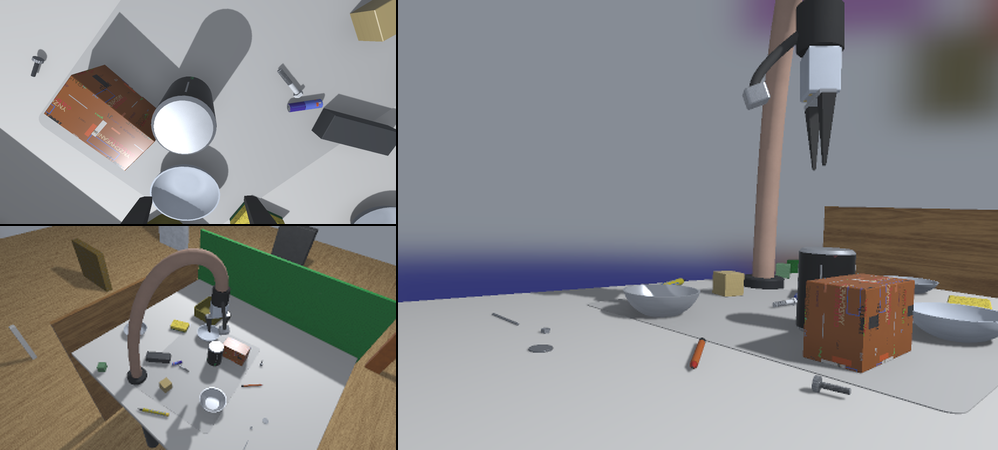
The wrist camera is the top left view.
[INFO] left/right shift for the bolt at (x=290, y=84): 142 millimetres to the right
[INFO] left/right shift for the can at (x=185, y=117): 13 millimetres to the left
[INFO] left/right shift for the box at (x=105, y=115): 114 millimetres to the left
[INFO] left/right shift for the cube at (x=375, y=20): 216 millimetres to the right
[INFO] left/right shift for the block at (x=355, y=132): 245 millimetres to the right
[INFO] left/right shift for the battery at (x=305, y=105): 169 millimetres to the right
